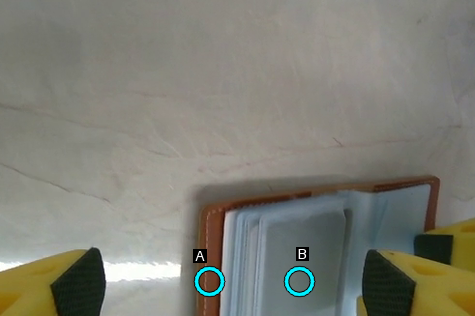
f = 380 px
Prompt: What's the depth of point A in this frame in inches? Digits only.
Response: 6.2

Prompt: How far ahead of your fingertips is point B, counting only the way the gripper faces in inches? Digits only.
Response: 2.3

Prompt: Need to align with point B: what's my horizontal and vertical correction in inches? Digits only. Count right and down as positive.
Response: 1.2, 2.7

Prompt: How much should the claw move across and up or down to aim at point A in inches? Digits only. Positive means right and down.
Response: -0.4, 2.1

